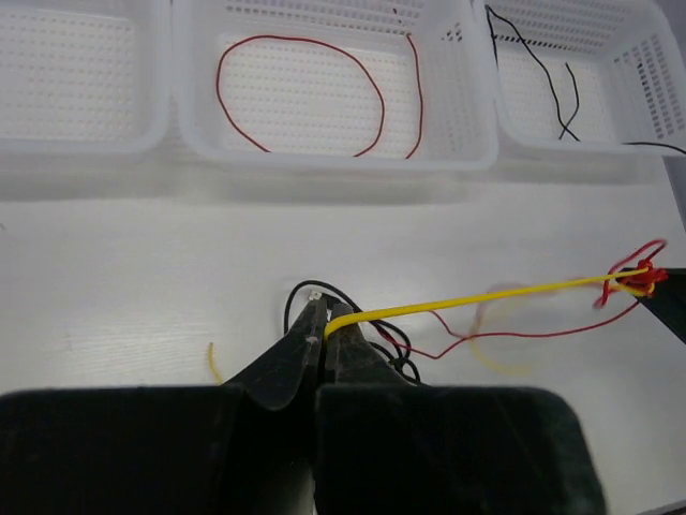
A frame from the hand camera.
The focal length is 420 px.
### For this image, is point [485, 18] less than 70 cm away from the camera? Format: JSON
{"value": true}

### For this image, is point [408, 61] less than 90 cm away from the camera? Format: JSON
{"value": true}

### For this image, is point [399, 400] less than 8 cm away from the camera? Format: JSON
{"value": true}

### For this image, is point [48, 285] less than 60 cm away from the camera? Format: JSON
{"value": true}

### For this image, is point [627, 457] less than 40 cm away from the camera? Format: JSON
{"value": false}

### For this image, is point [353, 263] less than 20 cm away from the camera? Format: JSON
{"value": false}

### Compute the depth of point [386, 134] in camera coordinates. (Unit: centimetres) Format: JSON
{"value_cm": 56.1}

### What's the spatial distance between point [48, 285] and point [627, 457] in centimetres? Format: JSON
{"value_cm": 72.7}

